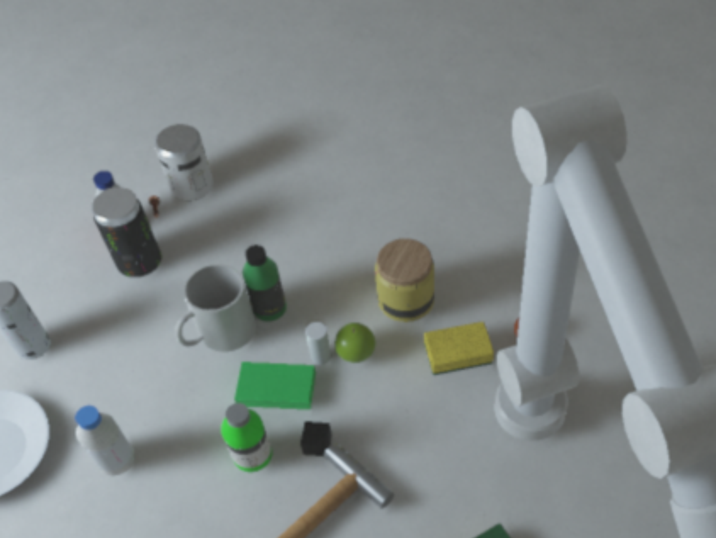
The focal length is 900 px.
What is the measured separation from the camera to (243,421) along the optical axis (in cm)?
115.3

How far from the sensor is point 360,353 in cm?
129.8

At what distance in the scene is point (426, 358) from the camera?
52.38 inches

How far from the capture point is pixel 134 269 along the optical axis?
1439mm

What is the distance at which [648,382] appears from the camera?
76.0cm

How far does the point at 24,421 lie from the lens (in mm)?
1304

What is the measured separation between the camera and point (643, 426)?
752mm

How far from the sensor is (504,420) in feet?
4.019

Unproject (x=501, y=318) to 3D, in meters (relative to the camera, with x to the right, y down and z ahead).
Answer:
(0.220, 0.076, 1.366)

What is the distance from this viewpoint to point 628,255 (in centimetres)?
79.3
